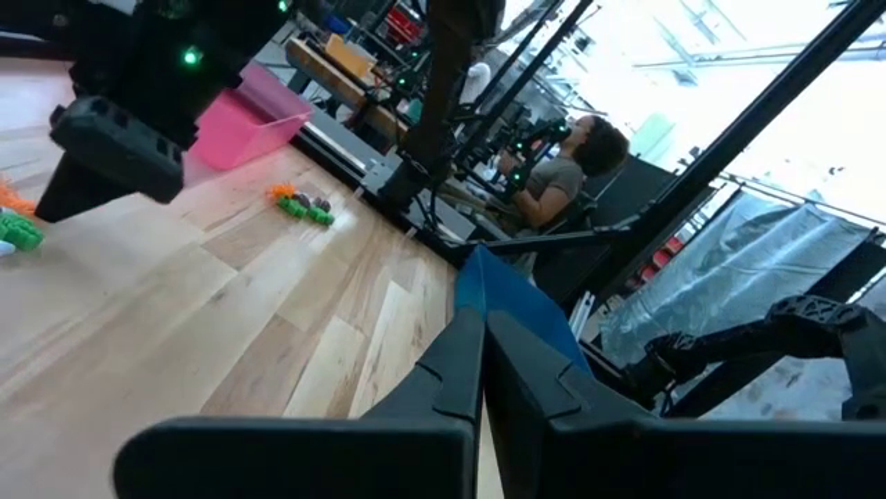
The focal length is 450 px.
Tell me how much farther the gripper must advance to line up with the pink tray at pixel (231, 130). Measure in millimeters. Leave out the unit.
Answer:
382
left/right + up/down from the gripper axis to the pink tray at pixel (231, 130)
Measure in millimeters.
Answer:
234 to the left and 16 up
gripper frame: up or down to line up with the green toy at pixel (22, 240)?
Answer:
down
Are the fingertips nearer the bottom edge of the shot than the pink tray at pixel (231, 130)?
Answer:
yes
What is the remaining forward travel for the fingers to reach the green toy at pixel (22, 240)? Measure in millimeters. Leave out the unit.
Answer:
150
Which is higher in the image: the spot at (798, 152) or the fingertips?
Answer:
the spot at (798, 152)
